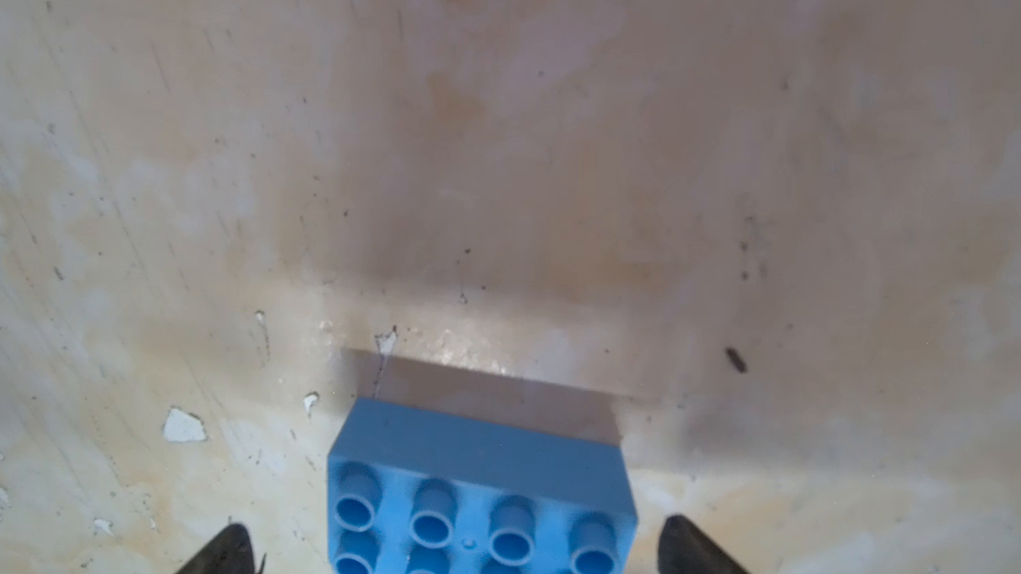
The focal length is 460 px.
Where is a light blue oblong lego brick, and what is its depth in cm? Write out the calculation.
Location: (480, 521)
Opposite edges: (327, 476), (629, 551)
Apparent span = √((629 - 327)² + (551 - 476)²) = 311 px
Actual span ≈ 6.4 cm
Distance = focal length × actual span / apparent span = 460 × 6.4 / 311 = 9.5 cm
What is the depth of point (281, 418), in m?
0.12
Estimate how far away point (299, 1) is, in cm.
8.4
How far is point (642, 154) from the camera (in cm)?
8.4
